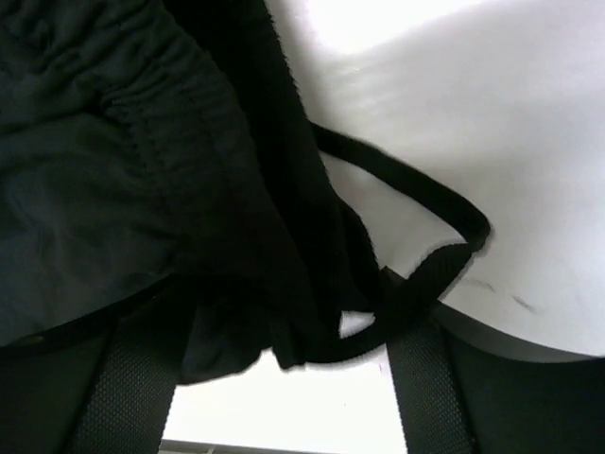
> camera to the drawstring at (x=416, y=194) distance pls
Measure in centimetres. Format: JSON
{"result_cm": 12.9}
> Is the spot at (x=66, y=405) or the spot at (x=99, y=180) the nearer one? Format: JSON
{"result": "spot at (x=66, y=405)"}
> Of the spot at (x=210, y=219) and the spot at (x=232, y=344), is the latter farther from the camera? Format: JSON
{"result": true}
> How much distance separates the camera from the spot at (x=33, y=270)? Measure in centimetres. Format: JSON
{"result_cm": 15.9}
> What distance separates the spot at (x=22, y=349) from the camera? Measure in centimetres. Format: JSON
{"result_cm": 6.6}
> Check: the spot at (x=146, y=161) nearer than 18 centimetres to camera? Format: JSON
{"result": true}
